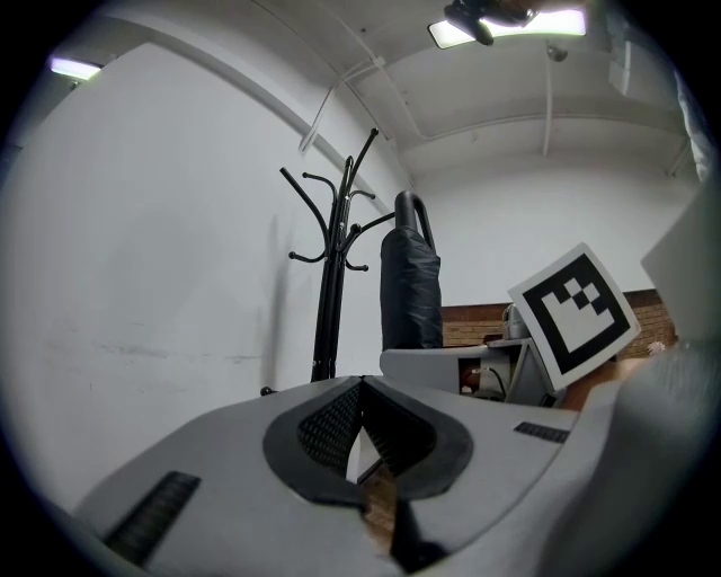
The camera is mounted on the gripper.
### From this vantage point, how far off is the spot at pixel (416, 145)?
Roughly 171.2 cm.

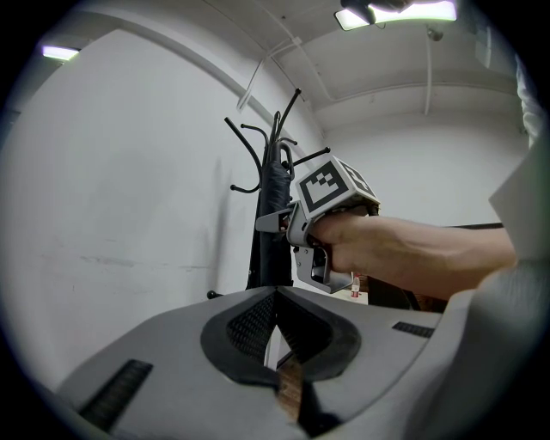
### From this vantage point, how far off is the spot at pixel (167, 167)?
Roughly 42.4 cm.

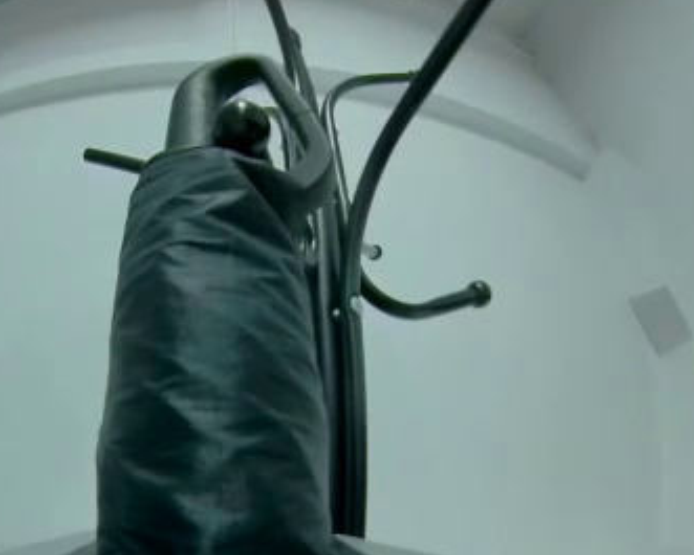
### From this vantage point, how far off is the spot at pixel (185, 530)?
Roughly 4.8 cm.

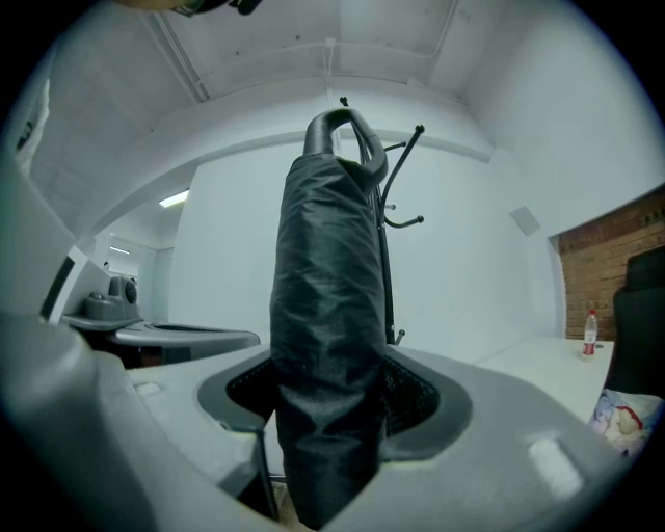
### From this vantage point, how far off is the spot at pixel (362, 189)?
Roughly 9.9 cm.

